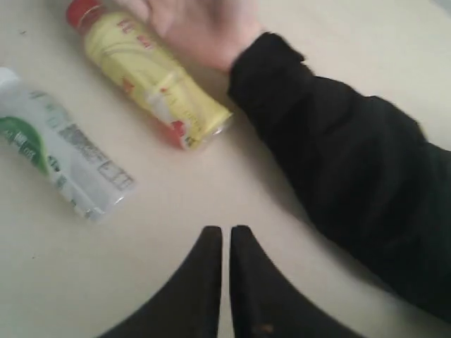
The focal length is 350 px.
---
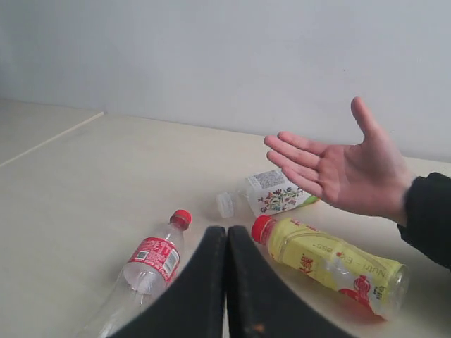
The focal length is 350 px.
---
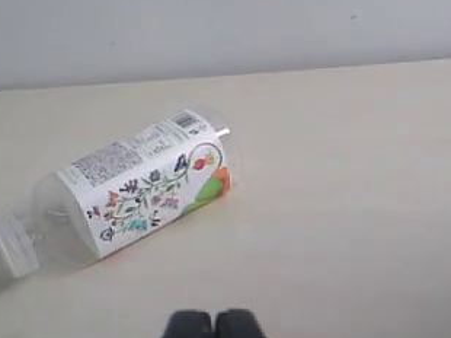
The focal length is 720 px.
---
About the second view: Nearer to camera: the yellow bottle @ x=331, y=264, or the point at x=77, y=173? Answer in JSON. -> {"estimate": "yellow bottle @ x=331, y=264"}
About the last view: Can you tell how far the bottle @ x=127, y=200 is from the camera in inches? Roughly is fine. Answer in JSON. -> {"estimate_in": 19}
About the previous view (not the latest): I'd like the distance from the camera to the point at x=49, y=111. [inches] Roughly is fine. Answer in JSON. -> {"estimate_in": 47}
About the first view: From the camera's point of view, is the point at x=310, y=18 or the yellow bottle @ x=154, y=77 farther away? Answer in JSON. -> {"estimate": "point at x=310, y=18"}
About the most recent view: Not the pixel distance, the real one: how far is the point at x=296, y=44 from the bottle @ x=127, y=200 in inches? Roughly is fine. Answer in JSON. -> {"estimate_in": 11}
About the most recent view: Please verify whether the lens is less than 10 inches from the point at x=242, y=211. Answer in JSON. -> {"estimate": false}
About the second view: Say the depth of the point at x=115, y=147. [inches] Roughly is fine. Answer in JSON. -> {"estimate_in": 35}
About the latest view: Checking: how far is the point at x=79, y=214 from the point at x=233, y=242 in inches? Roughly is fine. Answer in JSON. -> {"estimate_in": 4}
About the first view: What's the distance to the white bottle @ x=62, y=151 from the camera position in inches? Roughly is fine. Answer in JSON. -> {"estimate_in": 13}
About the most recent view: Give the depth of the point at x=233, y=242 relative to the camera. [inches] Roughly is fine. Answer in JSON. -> {"estimate_in": 20}
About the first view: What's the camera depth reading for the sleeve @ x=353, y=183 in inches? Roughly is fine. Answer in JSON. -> {"estimate_in": 13}
